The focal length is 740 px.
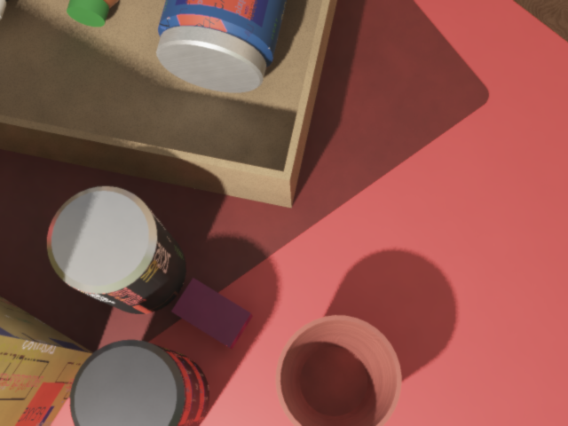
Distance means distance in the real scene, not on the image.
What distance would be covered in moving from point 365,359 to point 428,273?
0.276 ft

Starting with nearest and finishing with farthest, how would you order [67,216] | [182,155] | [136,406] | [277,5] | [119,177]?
[136,406] < [67,216] < [182,155] < [277,5] < [119,177]

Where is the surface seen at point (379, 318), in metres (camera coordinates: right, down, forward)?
(0.072, 0.079, 0.550)

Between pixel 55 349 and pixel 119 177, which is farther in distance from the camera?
pixel 119 177

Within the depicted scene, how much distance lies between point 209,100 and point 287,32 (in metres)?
0.087

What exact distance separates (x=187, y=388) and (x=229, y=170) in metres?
0.151

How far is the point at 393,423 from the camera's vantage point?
0.531 m

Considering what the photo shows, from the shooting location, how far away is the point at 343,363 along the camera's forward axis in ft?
1.767

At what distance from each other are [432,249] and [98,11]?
1.042ft

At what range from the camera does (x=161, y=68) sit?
0.599 metres

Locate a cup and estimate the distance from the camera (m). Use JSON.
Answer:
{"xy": [338, 374], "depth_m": 0.537}

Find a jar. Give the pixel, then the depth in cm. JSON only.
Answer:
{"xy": [219, 41], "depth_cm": 51.3}

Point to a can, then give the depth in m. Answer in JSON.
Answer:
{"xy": [115, 250], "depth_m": 0.442}

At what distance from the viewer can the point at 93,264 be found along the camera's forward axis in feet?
1.444

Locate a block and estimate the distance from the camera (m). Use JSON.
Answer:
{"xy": [212, 313], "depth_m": 0.533}

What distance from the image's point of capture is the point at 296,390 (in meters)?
0.517

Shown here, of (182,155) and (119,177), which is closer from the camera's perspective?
(182,155)

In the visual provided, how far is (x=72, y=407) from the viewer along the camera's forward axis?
423 mm

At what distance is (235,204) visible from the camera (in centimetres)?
57.3

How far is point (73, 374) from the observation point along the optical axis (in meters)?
0.522

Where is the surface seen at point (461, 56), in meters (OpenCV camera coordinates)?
(0.146, -0.129, 0.599)
